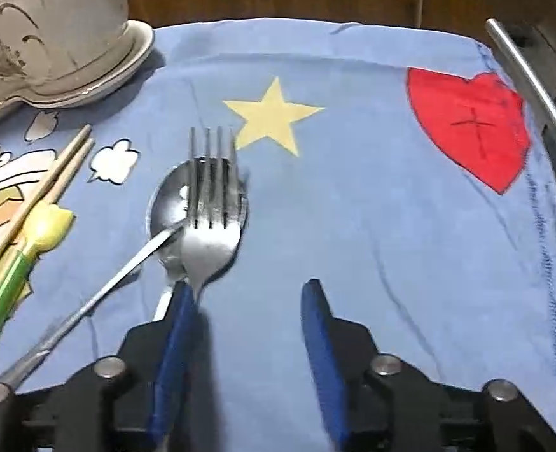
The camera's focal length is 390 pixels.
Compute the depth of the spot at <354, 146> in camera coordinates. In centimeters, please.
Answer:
17.6 cm.
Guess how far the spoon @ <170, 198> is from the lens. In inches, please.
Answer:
6.6 in.
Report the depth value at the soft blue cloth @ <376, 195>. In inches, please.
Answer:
6.2 in.
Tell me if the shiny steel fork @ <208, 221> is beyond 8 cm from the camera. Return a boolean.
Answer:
True
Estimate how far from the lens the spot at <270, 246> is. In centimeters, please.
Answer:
15.1 cm.
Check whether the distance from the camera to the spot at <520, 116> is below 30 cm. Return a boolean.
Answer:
True
